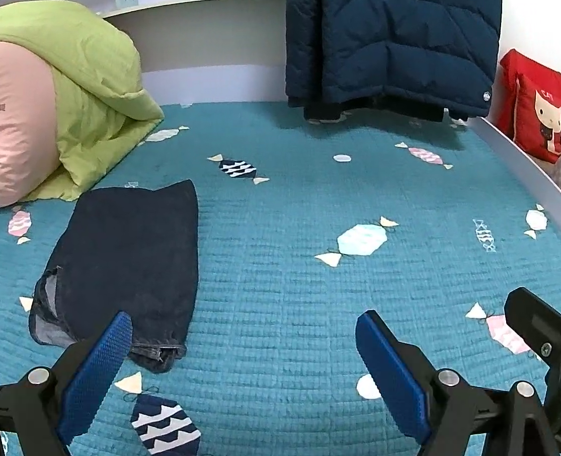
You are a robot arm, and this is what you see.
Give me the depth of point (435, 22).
56.5 centimeters.
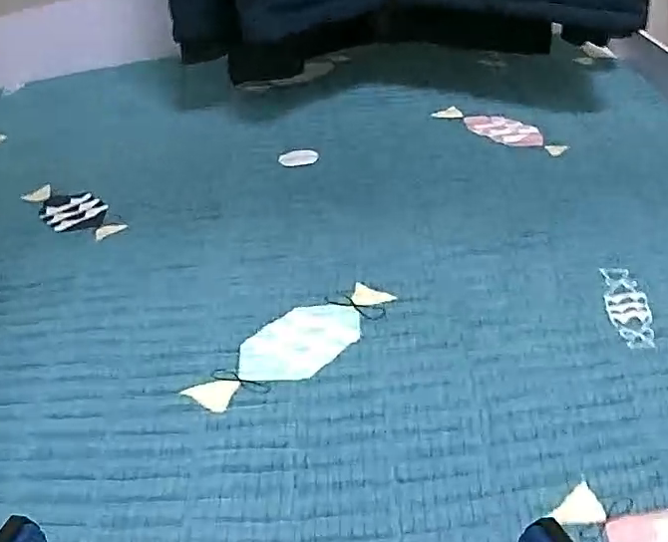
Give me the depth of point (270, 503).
35.8 centimeters.
